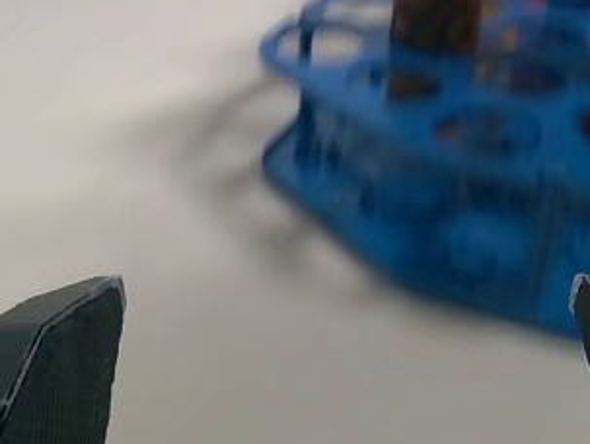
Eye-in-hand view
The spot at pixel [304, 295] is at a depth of 21.6 cm.
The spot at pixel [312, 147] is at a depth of 26.1 cm.
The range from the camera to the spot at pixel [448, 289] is 21.3 cm.
